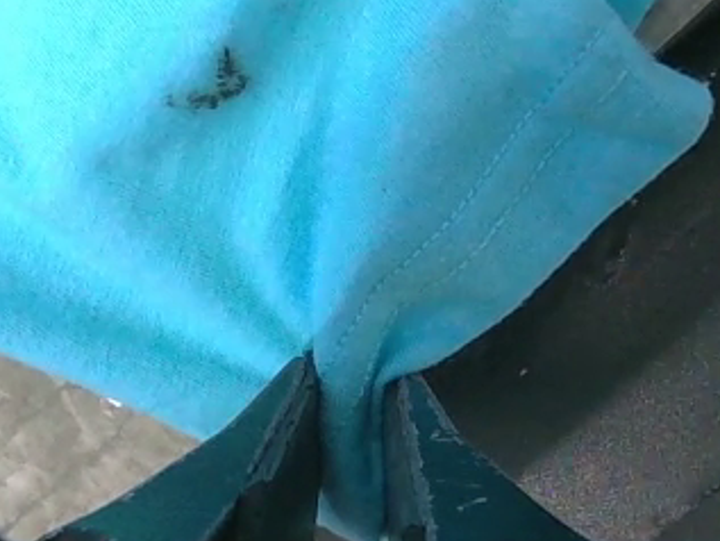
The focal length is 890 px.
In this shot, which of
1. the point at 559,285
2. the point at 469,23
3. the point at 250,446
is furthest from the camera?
the point at 559,285

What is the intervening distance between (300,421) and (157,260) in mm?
38

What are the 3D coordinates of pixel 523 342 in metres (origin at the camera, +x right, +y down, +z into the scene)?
(0.028, 0.012, 0.152)

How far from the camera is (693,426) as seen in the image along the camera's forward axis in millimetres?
157

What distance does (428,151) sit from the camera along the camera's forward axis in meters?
0.130

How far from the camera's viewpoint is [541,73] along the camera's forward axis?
0.423 feet

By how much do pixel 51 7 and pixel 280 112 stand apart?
0.035 meters

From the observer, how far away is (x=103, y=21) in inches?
5.03

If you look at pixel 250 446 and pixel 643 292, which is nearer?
pixel 250 446

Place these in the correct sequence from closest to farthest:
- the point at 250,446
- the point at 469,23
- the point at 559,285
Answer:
the point at 250,446 < the point at 469,23 < the point at 559,285

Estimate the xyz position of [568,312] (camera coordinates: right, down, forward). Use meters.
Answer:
(0.036, 0.007, 0.150)

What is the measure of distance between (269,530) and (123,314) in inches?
2.50

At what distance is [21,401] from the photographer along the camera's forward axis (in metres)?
0.155

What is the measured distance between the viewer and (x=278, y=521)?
0.095m

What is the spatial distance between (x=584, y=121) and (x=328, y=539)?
88 mm

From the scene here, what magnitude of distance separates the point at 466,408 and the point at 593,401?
2.3cm

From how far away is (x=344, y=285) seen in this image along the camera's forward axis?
135 millimetres

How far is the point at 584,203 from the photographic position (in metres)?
0.137

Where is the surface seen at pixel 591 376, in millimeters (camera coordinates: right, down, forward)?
(40, 18, 154)

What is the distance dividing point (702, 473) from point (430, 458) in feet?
0.277

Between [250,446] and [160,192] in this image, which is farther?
[160,192]

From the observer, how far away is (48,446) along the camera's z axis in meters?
0.158

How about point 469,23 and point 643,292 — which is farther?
point 643,292
